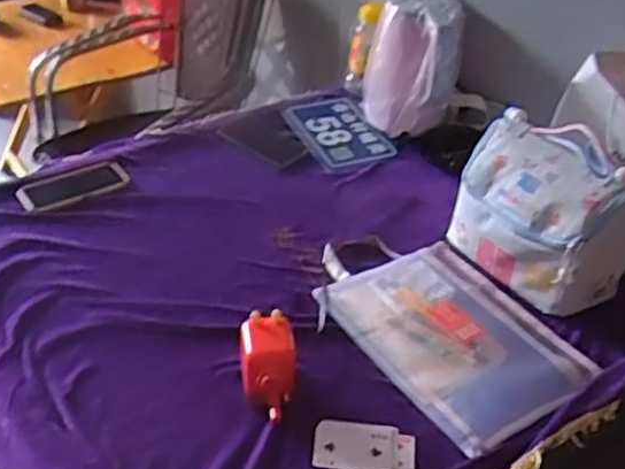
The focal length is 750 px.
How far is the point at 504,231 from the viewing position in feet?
3.354

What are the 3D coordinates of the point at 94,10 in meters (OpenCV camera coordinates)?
(-0.728, -0.747, 2.520)

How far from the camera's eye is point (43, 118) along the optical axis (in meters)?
2.031

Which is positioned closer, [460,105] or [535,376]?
[535,376]

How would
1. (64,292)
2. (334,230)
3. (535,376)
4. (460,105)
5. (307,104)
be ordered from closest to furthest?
(535,376)
(64,292)
(334,230)
(460,105)
(307,104)

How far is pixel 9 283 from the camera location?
1.062 metres

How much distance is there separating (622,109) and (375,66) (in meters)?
0.572

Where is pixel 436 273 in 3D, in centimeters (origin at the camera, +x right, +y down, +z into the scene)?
(17.8, 5.5, 108.6)

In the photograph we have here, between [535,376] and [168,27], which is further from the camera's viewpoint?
[168,27]

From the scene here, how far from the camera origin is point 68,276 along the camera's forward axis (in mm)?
1077

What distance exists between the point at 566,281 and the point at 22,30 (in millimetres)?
1889

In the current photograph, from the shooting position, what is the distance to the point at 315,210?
1.228m

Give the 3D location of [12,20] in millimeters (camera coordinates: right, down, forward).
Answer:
(-902, -643, 2262)

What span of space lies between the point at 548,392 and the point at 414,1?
2.263ft

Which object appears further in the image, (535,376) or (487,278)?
(487,278)

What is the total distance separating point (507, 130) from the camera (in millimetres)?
1051

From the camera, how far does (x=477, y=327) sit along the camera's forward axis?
3.246 ft

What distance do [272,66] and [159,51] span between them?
532 mm

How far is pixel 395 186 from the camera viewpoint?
1.240m

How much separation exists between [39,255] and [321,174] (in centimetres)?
48.9

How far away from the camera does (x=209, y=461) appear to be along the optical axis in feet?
2.686

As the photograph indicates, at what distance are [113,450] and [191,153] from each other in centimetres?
65.6

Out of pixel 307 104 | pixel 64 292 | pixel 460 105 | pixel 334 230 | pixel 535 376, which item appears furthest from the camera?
pixel 307 104
